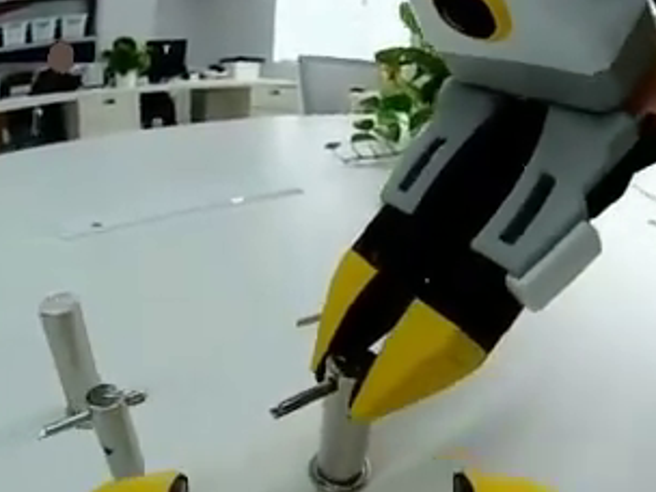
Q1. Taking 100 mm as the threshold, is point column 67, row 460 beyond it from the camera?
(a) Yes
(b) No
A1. (a)

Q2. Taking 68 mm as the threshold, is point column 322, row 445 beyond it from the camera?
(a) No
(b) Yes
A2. (b)

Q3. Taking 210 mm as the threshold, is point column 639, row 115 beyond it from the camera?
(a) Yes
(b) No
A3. (b)

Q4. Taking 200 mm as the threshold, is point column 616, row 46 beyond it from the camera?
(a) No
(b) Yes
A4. (a)

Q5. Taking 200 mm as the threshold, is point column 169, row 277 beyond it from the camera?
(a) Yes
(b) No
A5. (a)

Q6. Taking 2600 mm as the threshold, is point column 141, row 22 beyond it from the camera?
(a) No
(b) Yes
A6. (b)

